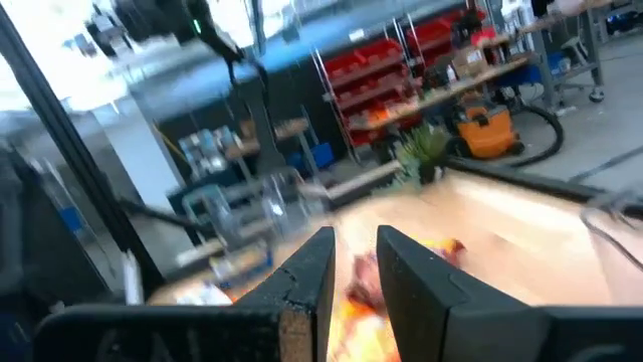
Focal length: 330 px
### I'm checking: the point at 264,260 further than 3 ft from the camera?
no

### What's the length of the vector from the point at 355,58 to the point at 186,95, in feet?
6.8

### Quick one: the point at 236,281 or the point at 186,95, which is farther out from the camera?
point at 186,95

### If you stretched a string from the point at 316,44 straight to the point at 519,123, how long would it be, in feet?
8.1

